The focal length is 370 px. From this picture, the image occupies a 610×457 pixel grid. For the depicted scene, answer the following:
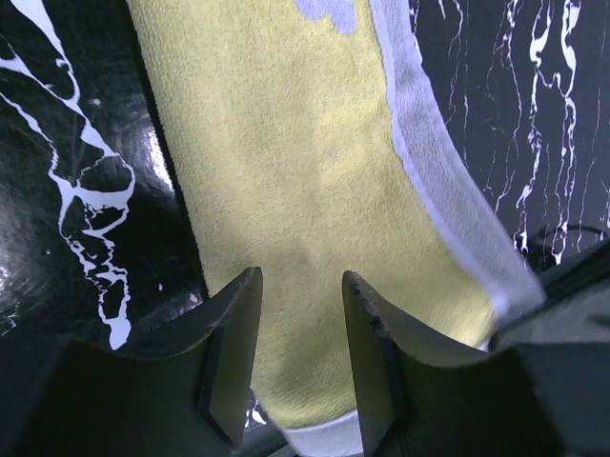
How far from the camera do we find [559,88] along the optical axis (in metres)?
0.28

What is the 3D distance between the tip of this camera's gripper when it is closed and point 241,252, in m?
0.03

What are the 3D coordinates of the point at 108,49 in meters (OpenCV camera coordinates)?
(-0.067, -0.062, 0.125)

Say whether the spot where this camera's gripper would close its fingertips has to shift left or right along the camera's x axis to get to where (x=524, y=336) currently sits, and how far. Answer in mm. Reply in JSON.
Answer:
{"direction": "right", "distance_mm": 86}

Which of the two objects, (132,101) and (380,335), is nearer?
(380,335)

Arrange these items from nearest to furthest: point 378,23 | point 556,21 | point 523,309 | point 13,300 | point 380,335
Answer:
point 380,335
point 13,300
point 523,309
point 378,23
point 556,21

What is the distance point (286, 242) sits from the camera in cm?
17.7

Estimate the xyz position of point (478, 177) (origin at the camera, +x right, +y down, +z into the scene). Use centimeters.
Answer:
(11.5, -3.6, 24.6)

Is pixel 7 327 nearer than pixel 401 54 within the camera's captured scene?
Yes

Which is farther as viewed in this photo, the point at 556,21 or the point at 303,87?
the point at 556,21

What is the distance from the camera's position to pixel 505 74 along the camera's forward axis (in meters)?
0.24

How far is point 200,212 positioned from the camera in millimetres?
152

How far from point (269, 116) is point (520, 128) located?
19.6cm

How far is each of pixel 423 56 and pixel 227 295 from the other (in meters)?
0.17

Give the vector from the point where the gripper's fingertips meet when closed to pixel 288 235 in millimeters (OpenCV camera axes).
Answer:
(-7, -18, 28)

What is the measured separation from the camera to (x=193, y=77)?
0.459 ft

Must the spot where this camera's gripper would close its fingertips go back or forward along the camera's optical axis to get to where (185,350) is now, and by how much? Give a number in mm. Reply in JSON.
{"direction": "back", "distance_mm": 83}

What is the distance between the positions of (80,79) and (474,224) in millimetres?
230

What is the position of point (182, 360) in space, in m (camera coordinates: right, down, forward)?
(-0.020, 0.021, 0.060)

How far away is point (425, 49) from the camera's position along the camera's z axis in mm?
199

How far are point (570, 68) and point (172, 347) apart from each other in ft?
1.11

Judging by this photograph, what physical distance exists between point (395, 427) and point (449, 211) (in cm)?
19.3

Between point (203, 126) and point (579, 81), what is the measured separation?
0.30 metres

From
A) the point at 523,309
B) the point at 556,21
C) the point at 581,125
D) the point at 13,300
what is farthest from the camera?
the point at 581,125

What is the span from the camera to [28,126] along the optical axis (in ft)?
0.39

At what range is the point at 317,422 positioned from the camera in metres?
0.19

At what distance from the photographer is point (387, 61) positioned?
18.3 centimetres
